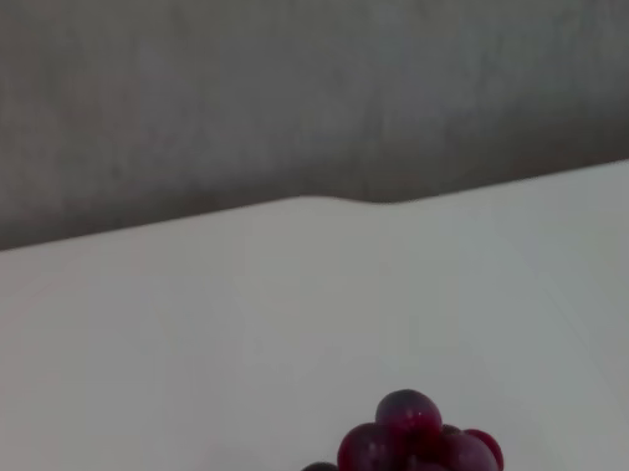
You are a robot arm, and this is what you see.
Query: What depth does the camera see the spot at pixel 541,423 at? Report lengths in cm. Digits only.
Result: 30.8
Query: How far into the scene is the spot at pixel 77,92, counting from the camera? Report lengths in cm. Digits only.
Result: 39.1
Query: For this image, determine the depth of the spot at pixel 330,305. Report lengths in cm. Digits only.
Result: 37.4
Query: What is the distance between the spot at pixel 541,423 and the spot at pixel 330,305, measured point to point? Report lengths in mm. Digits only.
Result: 114
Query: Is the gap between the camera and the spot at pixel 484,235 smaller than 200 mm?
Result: Nope.
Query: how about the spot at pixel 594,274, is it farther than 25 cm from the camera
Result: Yep.
